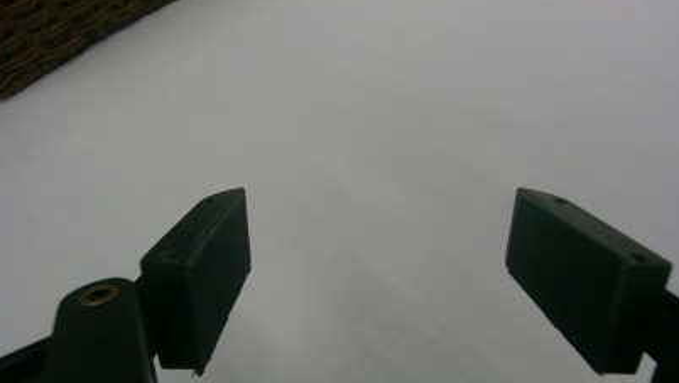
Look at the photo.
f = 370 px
(1) Can you estimate how far the spot at pixel (450, 159) is from the spot at pixel (90, 196)?
A: 0.114 meters B: 0.209 meters
Solution: B
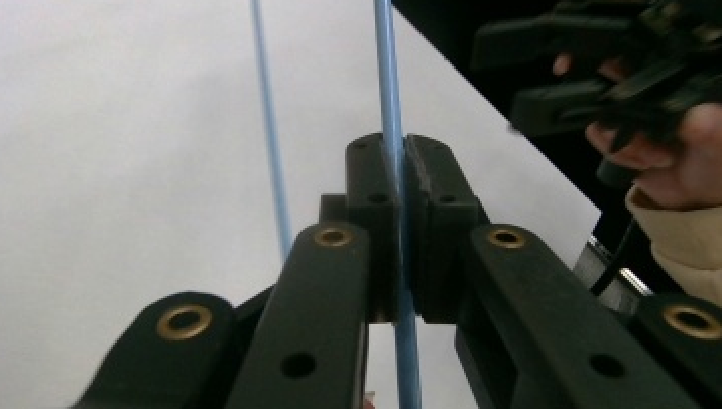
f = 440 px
(2) Can you estimate how far the spot at pixel (35, 315) is from the spot at pixel (573, 71)?
A: 0.225 meters B: 0.325 meters C: 0.468 meters D: 0.156 meters
Solution: B
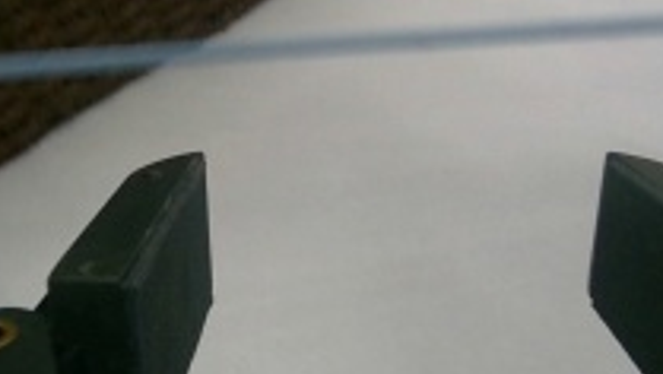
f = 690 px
(3) Can you estimate how far the spot at pixel (563, 68) is from the spot at pixel (601, 36)?
A: 0.050 meters B: 0.028 meters
Solution: B
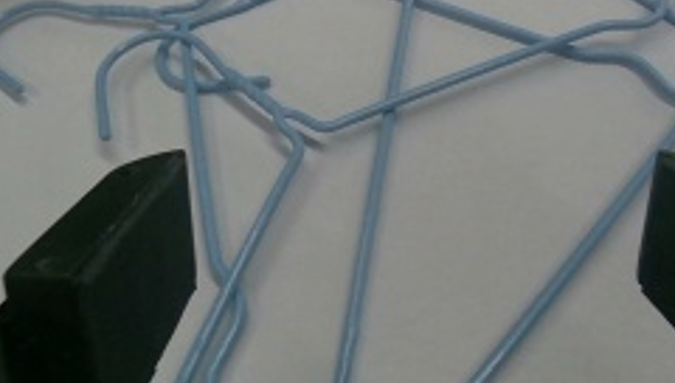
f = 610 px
(4) Can you estimate how far the spot at pixel (23, 88) is from the spot at pixel (473, 344)?
A: 0.217 meters B: 0.453 meters
Solution: A
